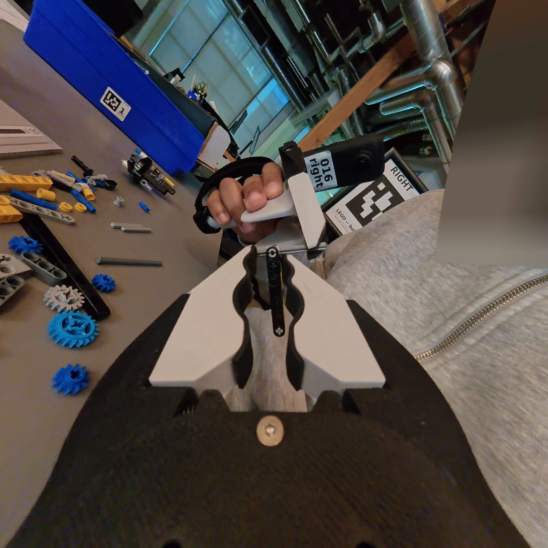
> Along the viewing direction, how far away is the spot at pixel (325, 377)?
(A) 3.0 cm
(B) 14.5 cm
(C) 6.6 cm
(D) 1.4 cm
C
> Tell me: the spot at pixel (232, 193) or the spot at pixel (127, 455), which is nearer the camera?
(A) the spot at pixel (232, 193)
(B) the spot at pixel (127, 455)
B
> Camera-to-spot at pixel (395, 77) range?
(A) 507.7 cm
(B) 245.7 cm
B
